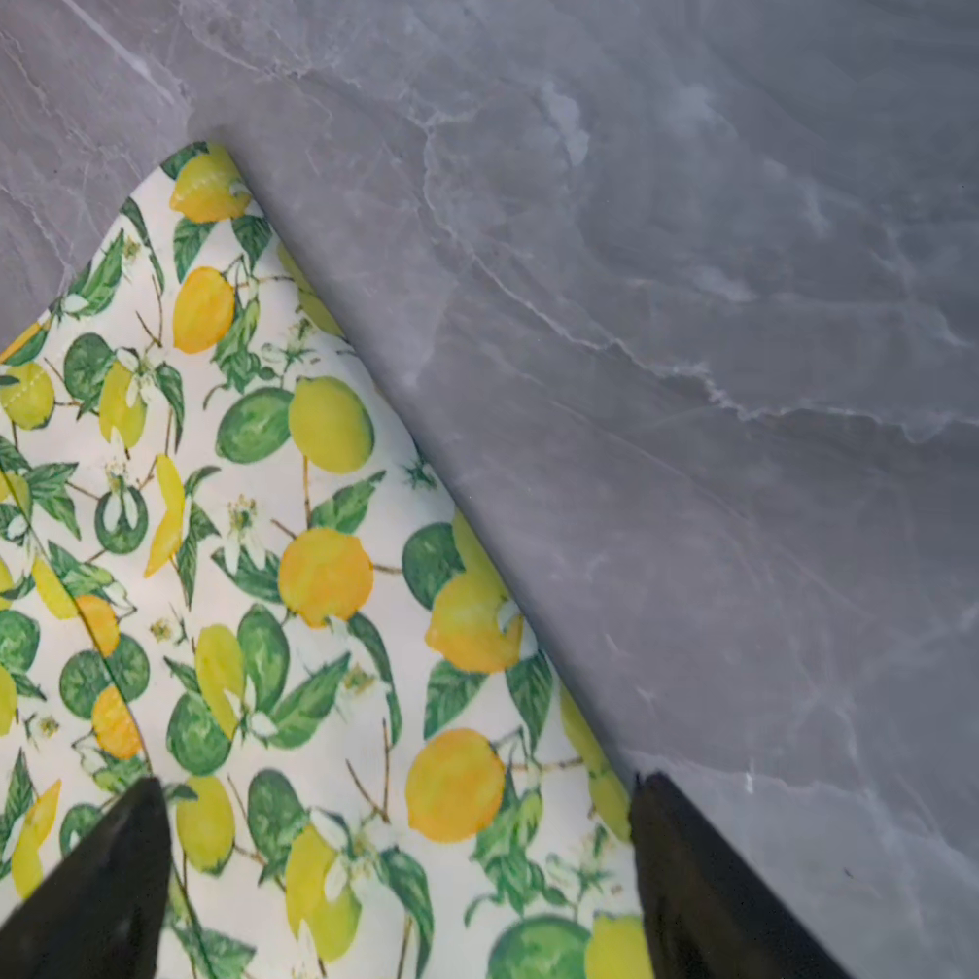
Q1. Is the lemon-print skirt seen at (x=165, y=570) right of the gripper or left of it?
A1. Looks like left.

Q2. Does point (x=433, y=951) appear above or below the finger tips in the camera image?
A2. In the camera image, point (x=433, y=951) is below the finger tips.

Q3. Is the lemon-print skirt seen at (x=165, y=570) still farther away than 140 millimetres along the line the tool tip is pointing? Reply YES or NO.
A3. NO

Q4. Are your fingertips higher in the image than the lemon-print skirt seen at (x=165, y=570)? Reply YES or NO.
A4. NO.

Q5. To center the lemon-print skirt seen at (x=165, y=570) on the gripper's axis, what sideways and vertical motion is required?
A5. You'd move 69 millimetres left and 27 millimetres down.

